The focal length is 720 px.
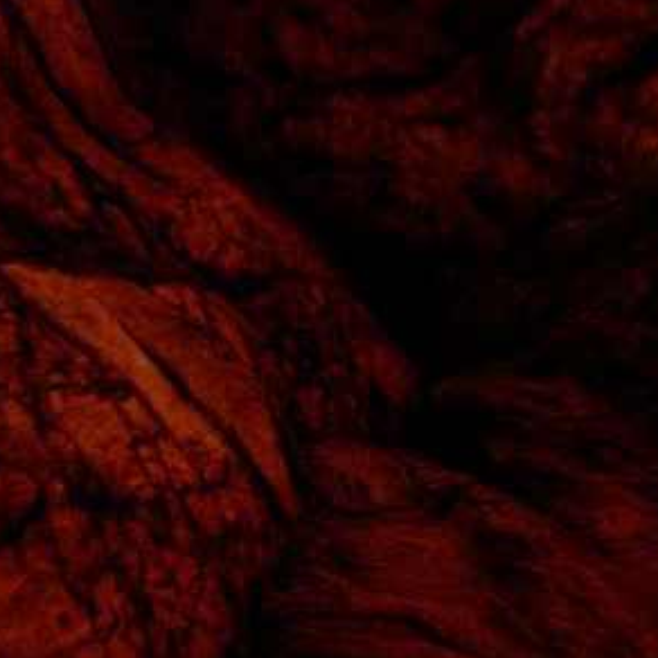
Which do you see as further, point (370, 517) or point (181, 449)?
point (370, 517)

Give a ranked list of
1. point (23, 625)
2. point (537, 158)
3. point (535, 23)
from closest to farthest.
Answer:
point (23, 625) < point (535, 23) < point (537, 158)

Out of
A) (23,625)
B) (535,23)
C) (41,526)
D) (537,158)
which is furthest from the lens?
(537,158)

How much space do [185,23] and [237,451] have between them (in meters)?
7.46

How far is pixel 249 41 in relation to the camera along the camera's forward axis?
34.6ft

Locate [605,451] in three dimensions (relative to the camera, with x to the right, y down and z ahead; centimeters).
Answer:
(241, 117, 698)

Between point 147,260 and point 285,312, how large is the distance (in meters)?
2.38

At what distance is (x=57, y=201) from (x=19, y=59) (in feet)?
7.71

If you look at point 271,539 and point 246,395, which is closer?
point 271,539

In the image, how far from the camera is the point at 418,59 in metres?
9.74

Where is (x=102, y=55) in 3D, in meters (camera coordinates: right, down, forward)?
(-2.98, -3.42, 9.80)

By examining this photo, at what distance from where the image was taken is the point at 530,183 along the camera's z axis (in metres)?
9.96

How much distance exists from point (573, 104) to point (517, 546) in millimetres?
5636

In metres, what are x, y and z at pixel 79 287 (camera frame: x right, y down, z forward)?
(-1.93, -0.32, 5.48)

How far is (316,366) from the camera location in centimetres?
821

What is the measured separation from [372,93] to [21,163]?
4964 millimetres

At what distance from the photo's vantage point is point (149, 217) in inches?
299

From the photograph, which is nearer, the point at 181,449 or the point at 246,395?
the point at 181,449

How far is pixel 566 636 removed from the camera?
4.60m

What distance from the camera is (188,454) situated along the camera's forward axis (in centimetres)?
511

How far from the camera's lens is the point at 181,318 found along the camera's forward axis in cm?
612

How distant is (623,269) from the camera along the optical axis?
845 centimetres

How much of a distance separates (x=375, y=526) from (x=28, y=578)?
308cm
